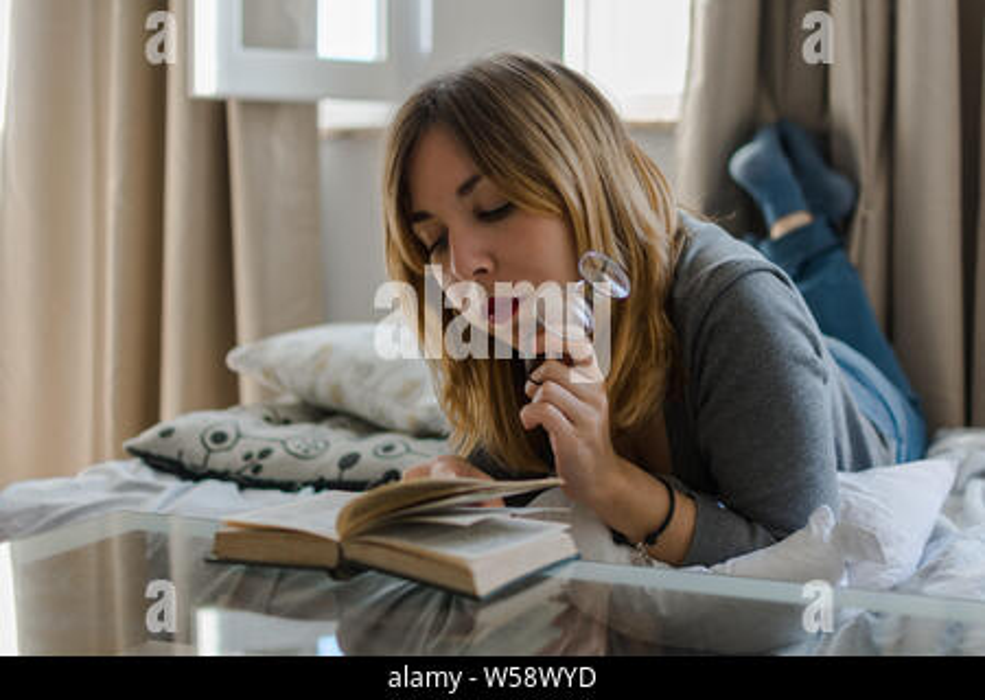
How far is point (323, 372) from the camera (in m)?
1.798
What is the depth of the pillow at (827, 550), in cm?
99.7
